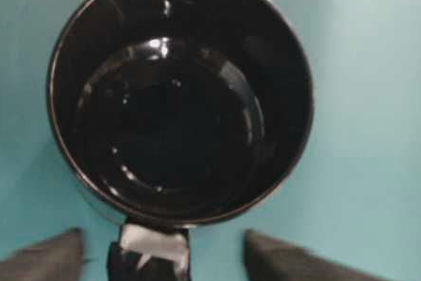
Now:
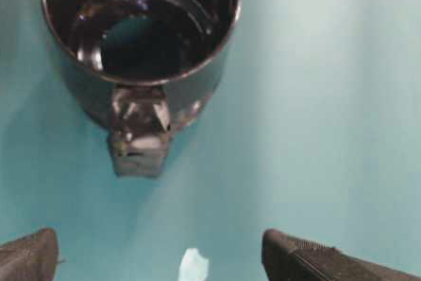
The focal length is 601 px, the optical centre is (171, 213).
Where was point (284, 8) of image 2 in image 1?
out of view
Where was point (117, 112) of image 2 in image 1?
moved
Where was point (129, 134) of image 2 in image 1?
moved
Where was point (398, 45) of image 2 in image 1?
out of view
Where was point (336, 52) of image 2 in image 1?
out of view
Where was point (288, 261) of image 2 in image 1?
on the gripper
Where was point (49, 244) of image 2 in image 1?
on the gripper
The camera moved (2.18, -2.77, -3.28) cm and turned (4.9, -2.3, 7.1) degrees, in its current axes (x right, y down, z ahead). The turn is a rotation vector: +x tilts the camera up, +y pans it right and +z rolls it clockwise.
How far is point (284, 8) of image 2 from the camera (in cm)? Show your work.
Same point in image 1: out of view, so can't triangulate
Depth ≈ 28.7 cm
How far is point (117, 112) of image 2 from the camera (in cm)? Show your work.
Same point in image 1: it moved, so can't triangulate
Depth ≈ 20.5 cm
